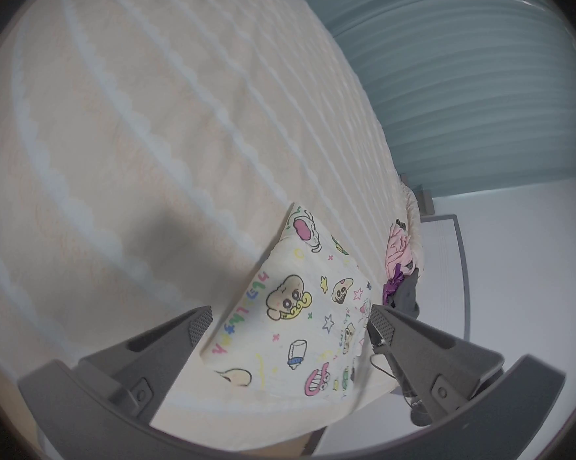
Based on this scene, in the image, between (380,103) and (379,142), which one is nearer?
(379,142)

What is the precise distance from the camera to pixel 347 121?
42.4cm

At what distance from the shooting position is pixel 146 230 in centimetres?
10.1

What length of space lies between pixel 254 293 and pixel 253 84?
25.2cm

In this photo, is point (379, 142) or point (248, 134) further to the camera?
point (379, 142)

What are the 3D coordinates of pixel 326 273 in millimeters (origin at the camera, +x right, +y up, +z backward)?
(44, -51, -190)

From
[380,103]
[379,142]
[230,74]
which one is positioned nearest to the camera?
[230,74]

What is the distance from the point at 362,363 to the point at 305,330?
1.245 feet

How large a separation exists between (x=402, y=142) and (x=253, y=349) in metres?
1.699

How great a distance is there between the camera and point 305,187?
0.240 m

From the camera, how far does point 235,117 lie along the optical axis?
0.531 feet

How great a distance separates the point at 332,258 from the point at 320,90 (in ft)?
1.278

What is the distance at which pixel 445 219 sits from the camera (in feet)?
3.975

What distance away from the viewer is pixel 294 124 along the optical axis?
0.237 m

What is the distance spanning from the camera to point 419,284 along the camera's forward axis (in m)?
1.077

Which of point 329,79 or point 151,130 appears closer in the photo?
point 151,130

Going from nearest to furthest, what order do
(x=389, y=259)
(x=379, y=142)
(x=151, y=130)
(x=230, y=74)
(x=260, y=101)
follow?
(x=151, y=130) → (x=230, y=74) → (x=260, y=101) → (x=389, y=259) → (x=379, y=142)

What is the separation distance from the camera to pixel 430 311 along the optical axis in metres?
0.908

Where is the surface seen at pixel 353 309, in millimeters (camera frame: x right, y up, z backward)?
(100, -124, -239)

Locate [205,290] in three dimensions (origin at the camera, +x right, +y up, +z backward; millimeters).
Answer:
(-68, -50, -129)

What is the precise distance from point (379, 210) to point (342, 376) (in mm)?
498

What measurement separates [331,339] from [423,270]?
55.34 inches

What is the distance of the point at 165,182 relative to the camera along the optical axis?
0.112 meters
